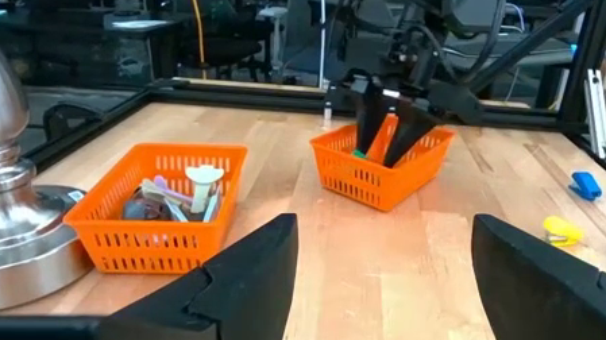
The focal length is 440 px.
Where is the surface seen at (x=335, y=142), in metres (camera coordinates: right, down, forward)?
(0.040, -0.033, 0.519)

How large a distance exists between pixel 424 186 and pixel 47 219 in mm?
386

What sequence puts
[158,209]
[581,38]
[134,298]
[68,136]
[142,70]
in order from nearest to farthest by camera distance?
[134,298]
[158,209]
[68,136]
[581,38]
[142,70]

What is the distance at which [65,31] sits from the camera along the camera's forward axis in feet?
7.239

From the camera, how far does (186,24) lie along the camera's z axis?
2325 millimetres

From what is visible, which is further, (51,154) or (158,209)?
(51,154)

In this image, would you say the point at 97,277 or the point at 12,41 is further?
the point at 12,41

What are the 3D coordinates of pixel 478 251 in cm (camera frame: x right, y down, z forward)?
(4.1, 1.9, 9.9)

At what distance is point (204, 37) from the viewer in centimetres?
270.7

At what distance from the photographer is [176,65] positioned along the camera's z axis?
2287 mm

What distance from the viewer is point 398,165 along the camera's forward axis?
1.714 ft

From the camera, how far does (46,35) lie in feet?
7.313

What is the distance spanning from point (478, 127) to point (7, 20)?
2.357 meters

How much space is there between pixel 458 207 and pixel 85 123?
51.9 cm

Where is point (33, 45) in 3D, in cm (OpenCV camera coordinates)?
(-143.8, -67.1, 244.2)

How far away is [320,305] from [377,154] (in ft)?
0.739

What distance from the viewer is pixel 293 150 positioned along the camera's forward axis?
0.619 metres

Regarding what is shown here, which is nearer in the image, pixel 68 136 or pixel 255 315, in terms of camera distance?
pixel 255 315

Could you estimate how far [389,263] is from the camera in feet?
1.264

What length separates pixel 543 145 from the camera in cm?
67.1

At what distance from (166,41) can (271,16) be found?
38.02 inches

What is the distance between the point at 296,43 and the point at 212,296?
97.11 inches

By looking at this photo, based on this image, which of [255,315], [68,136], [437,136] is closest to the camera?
[255,315]
